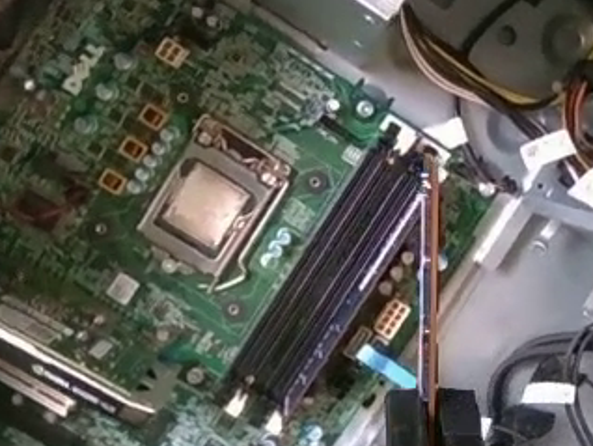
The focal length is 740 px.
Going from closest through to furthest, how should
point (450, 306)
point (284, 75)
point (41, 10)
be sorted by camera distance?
point (41, 10), point (284, 75), point (450, 306)

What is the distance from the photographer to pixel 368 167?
355 mm

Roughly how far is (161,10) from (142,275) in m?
0.128

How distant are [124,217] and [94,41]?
8.5cm

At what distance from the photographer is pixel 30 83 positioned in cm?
35.3

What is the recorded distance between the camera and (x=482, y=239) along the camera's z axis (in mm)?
372

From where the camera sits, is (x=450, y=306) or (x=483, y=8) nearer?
(x=483, y=8)

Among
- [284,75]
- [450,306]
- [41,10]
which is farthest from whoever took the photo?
[450,306]

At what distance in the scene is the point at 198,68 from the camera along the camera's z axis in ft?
1.180

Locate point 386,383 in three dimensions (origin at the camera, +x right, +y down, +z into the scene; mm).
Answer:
(48, 84, 386)

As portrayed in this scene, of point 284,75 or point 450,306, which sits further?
point 450,306

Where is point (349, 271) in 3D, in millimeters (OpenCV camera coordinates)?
(26, 24, 361)

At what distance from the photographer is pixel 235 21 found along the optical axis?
1.168 feet

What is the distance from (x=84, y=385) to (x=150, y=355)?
4.4cm

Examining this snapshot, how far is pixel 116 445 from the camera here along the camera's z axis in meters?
0.382

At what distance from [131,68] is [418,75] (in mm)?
139

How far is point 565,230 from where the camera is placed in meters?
0.380

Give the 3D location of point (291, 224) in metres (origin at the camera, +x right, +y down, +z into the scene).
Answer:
(-0.002, 0.001, 0.367)

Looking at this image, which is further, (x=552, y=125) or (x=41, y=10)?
(x=552, y=125)

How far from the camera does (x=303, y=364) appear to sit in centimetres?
36.5

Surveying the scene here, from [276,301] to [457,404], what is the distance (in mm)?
214

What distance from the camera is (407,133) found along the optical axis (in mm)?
345

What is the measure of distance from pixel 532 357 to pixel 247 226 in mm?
164
